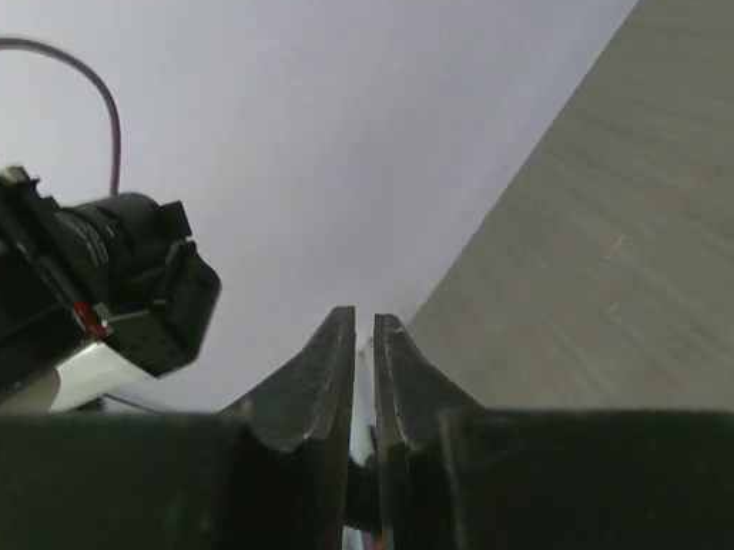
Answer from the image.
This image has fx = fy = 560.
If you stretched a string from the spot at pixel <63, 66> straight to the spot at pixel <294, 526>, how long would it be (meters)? 0.741 m.
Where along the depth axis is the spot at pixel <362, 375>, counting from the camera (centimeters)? 84.5 cm.
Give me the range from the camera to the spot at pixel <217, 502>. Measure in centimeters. 3.8 cm.
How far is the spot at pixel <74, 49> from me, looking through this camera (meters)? 0.648 m.
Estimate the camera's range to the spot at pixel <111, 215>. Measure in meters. 0.346 m.
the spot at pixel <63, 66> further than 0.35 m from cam Yes.
